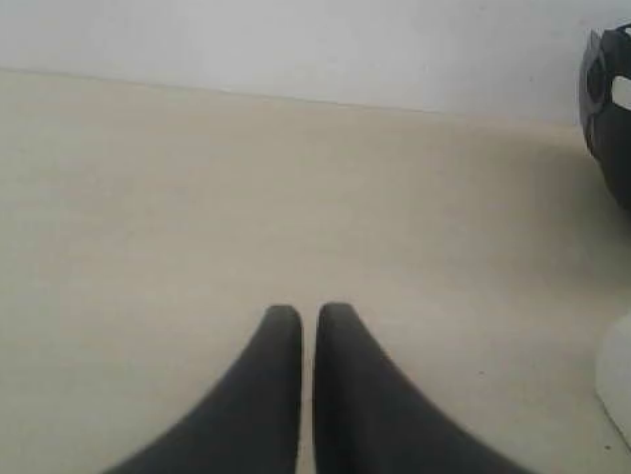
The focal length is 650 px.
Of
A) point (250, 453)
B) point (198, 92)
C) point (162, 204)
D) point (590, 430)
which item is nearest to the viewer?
point (250, 453)

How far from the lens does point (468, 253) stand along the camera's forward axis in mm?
439

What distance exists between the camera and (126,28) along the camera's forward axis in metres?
0.632

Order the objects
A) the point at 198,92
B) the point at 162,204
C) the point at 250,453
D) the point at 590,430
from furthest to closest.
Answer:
the point at 198,92, the point at 162,204, the point at 590,430, the point at 250,453

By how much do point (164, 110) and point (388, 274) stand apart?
0.983 ft

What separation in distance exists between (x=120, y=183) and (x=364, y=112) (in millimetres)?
259

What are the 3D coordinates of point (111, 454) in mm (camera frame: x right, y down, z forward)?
(-87, 92, 288)

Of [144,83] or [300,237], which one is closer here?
[300,237]

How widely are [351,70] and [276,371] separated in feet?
1.912

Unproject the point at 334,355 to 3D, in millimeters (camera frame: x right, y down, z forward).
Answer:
(3, 17, 96)

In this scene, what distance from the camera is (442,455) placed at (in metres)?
0.070

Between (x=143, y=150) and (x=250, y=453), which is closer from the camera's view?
(x=250, y=453)

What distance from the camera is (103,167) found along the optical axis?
19.56 inches

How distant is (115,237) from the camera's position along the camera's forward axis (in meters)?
0.420

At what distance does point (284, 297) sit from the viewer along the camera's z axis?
0.384 m

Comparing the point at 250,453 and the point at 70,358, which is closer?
the point at 250,453

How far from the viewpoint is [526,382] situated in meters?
0.344

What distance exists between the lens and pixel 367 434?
0.074m

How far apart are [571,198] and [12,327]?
403 millimetres

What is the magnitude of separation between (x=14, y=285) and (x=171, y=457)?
13.48 inches

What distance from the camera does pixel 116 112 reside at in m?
0.584

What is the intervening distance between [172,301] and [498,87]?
0.416 m

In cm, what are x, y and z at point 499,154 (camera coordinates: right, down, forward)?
(16.1, -7.3, 57.5)
